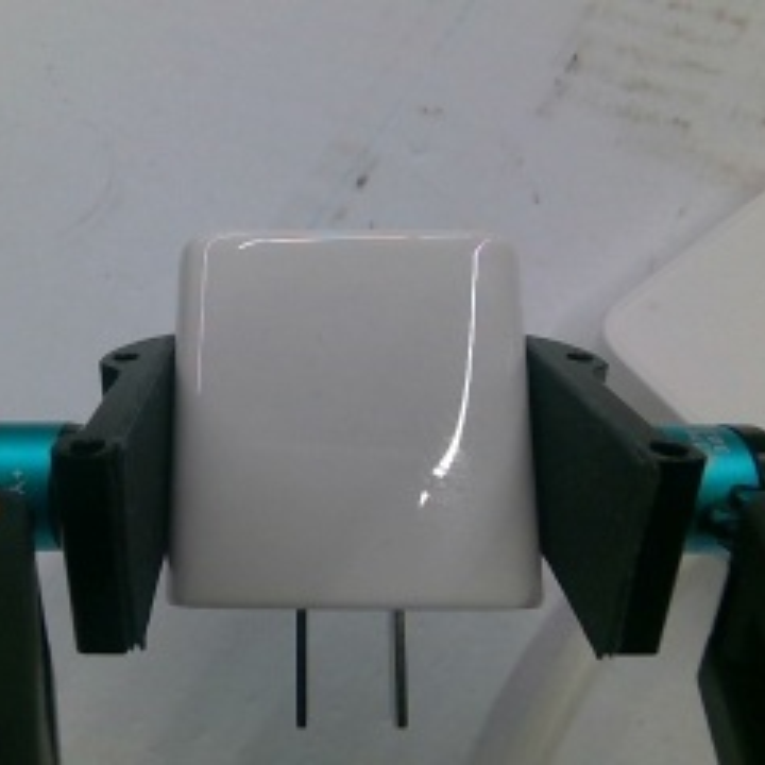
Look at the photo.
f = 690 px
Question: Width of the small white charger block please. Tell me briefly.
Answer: roughly 0.041 m

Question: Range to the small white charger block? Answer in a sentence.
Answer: I'd estimate 0.077 m.

